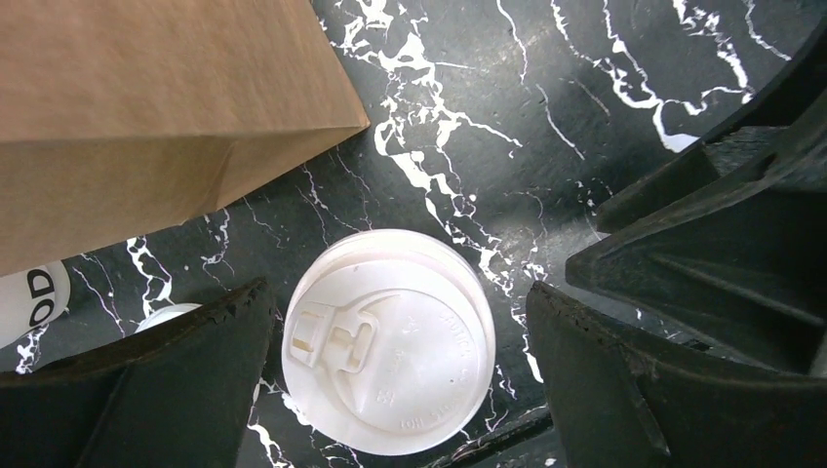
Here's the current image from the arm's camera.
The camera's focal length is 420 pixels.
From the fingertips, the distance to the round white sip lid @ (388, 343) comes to 2.4 centimeters.
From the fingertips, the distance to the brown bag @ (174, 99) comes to 9.5 centimeters.
